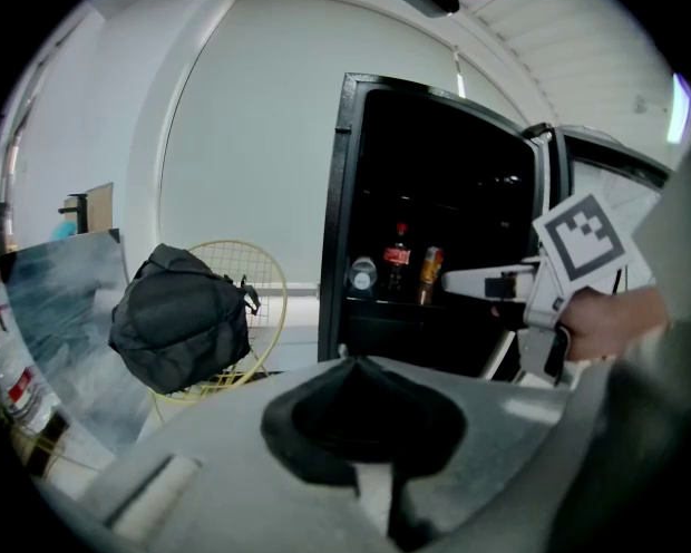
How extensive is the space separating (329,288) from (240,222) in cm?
70.3

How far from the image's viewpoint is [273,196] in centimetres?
69.0

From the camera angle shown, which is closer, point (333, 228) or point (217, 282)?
point (333, 228)

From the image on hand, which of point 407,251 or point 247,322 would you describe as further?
point 247,322

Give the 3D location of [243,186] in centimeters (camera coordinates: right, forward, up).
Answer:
(-46.5, 64.4, 40.8)

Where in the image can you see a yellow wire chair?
(284,290)

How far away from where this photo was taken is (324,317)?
25.7 centimetres

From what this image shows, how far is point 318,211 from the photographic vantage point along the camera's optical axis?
0.756m

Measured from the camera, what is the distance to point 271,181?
0.665 meters

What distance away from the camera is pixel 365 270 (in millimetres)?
359

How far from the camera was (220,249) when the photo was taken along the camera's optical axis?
2.062 feet

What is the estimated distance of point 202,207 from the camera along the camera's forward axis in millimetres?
626

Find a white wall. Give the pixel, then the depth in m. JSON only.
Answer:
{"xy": [254, 138], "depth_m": 0.579}

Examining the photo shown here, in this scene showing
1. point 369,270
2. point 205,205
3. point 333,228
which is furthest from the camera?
point 205,205

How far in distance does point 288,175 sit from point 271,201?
13.9 centimetres

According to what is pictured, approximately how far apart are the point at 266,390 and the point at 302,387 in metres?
0.017

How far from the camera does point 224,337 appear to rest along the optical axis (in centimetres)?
35.0

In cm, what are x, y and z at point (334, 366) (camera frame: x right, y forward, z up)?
(-0.6, 9.0, -5.2)

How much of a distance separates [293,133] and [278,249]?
0.552m
